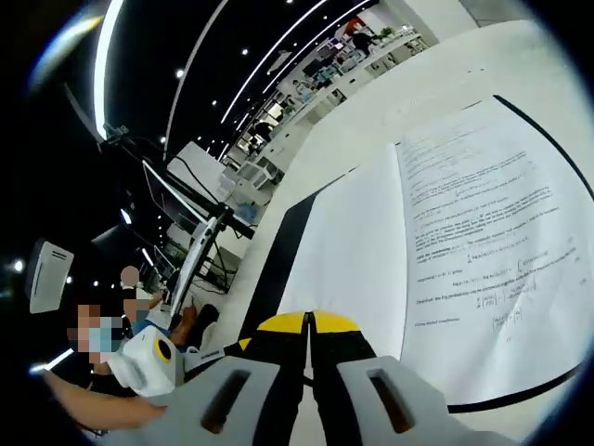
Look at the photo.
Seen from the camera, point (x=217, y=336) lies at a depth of 37.4 cm.
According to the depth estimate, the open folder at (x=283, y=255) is 34.6 cm from the camera.
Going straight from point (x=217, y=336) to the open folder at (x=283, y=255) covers 26.6 cm.
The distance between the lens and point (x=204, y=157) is 409.5 cm.
